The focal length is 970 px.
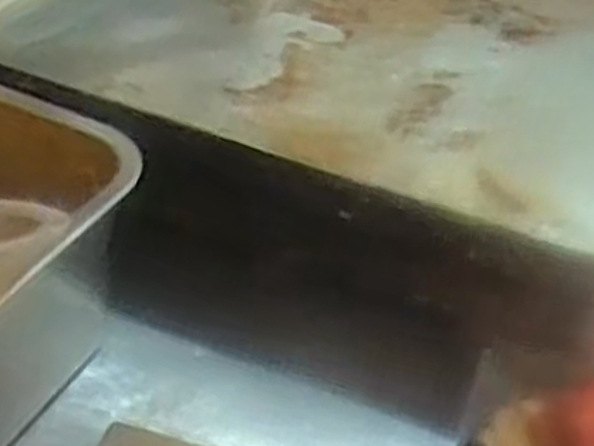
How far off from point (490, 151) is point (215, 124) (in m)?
0.216

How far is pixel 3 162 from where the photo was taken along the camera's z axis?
65.9 cm

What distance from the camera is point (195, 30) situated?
0.868 metres

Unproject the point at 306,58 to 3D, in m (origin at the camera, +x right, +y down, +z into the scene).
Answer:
(0.008, -0.141, 0.827)

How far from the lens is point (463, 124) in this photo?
0.766 meters

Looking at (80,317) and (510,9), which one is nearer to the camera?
(80,317)

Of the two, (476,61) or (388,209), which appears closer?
(388,209)

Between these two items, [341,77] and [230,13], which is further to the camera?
[230,13]

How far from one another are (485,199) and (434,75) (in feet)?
0.562

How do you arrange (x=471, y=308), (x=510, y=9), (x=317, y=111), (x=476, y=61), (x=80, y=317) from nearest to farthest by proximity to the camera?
(x=80, y=317) → (x=471, y=308) → (x=317, y=111) → (x=476, y=61) → (x=510, y=9)

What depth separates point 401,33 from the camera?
0.870m

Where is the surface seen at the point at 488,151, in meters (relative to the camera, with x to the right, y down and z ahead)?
(0.149, -0.056, 0.747)

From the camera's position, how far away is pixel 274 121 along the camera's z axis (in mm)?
752

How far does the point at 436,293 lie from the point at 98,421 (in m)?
0.246

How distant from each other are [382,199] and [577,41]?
14.74 inches

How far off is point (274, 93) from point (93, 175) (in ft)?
0.703

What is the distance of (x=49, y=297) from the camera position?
24.11 inches

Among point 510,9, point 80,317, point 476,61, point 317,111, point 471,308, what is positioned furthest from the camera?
point 510,9

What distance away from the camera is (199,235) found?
702 millimetres

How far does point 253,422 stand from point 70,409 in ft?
0.394

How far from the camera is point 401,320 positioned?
704 millimetres

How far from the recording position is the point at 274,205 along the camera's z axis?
676 mm

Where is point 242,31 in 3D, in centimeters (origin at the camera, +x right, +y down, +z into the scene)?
(-4.9, -17.3, 87.3)
